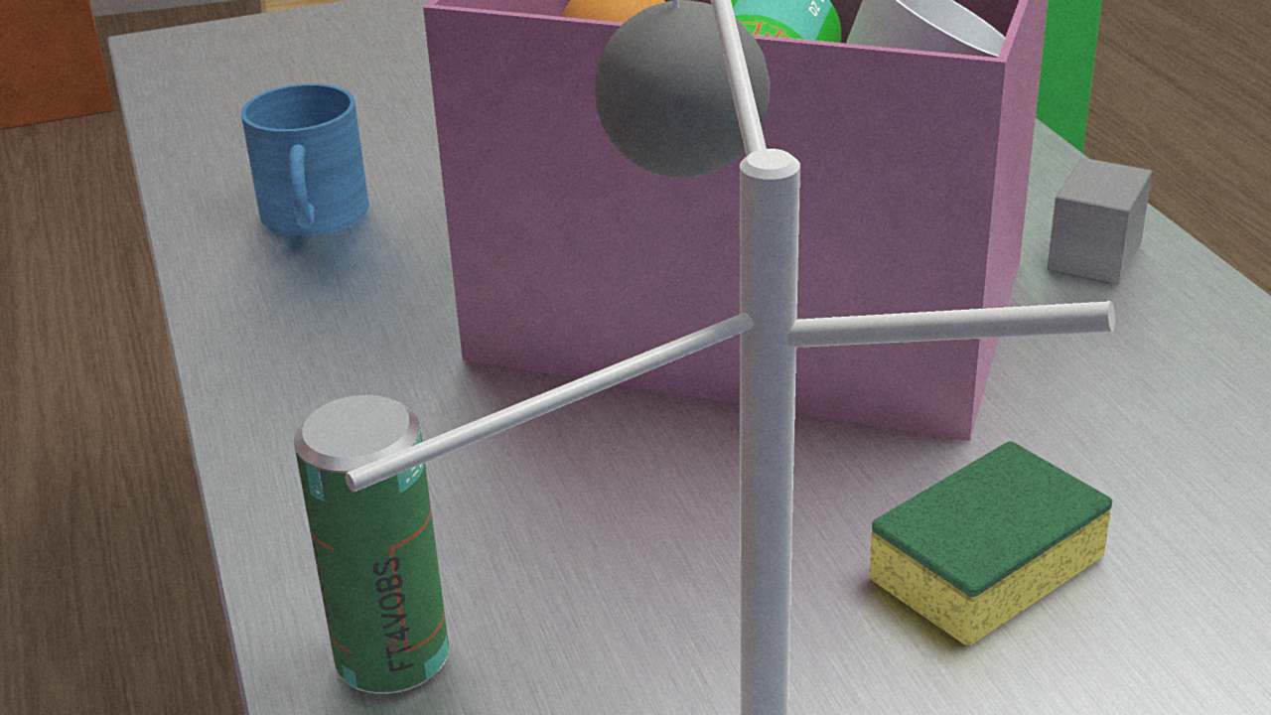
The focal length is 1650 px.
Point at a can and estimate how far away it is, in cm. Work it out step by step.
Pixel: (372, 545)
Edge pixels: (350, 396), (403, 690)
Size in the image = √((403 − 350)² + (690 − 396)²) = 299 px
Actual size ≈ 13.9 cm
Distance from the camera = focal length × actual size / size in the image = 1650 × 13.9 / 299 = 76.7 cm
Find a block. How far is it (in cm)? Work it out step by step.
Pixel: (1098, 220)
Edge pixels: (1087, 278), (1108, 162)
Size in the image = √((1108 − 1087)² + (278 − 162)²) = 118 px
Actual size ≈ 7.5 cm
Distance from the camera = focal length × actual size / size in the image = 1650 × 7.5 / 118 = 104.9 cm
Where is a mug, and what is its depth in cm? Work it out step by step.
Pixel: (306, 161)
Edge pixels: (294, 84), (316, 234)
Size in the image = √((316 − 294)² + (234 − 84)²) = 152 px
Actual size ≈ 10.9 cm
Distance from the camera = focal length × actual size / size in the image = 1650 × 10.9 / 152 = 118.3 cm
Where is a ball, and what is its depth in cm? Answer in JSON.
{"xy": [675, 90], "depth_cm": 59.6}
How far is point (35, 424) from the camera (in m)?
2.066
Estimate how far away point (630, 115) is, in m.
0.606
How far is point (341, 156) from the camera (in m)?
1.098
